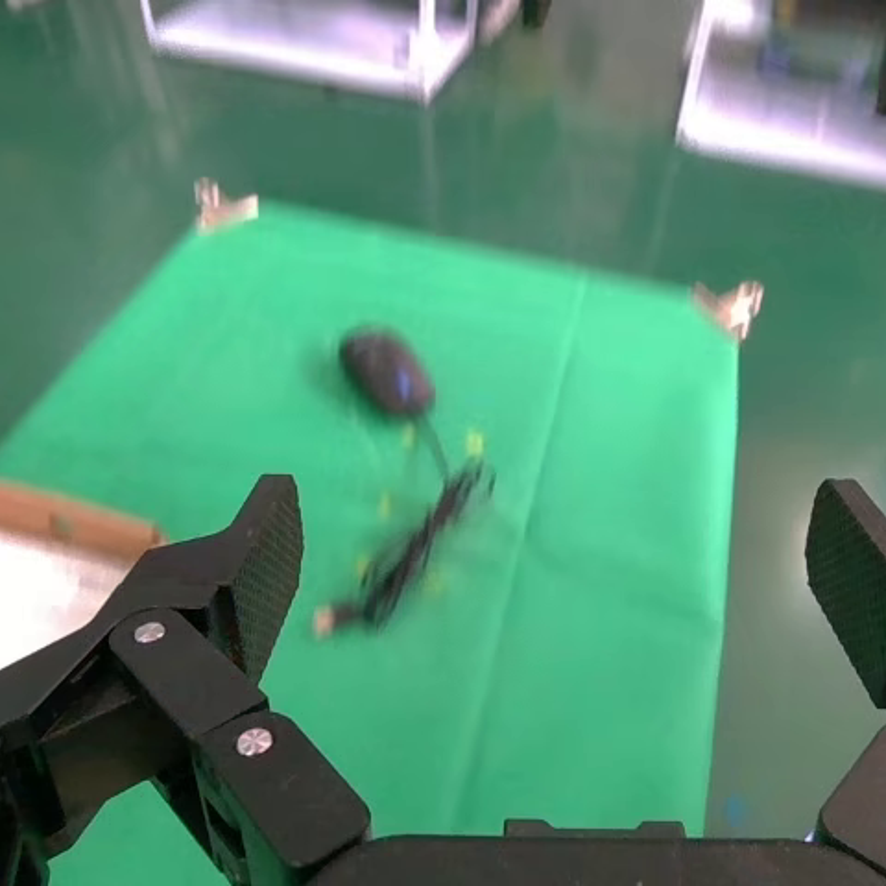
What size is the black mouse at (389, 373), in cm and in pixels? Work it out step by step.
Actual size ≈ 8.9 cm
Edge pixels: (351, 332), (425, 413)
Apparent size = √((425 - 351)² + (413 - 332)²) = 110 px
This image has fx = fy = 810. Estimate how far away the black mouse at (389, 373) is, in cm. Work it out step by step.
Distance from the camera = focal length · actual size / apparent size = 810 · 8.9 / 110 = 65.5 cm
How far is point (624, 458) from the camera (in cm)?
62.3
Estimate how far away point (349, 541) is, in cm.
56.1
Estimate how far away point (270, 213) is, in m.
0.771
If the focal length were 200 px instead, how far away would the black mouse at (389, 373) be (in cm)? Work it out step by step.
Distance from the camera = focal length · actual size / apparent size = 200 · 8.9 / 110 = 16.2 cm
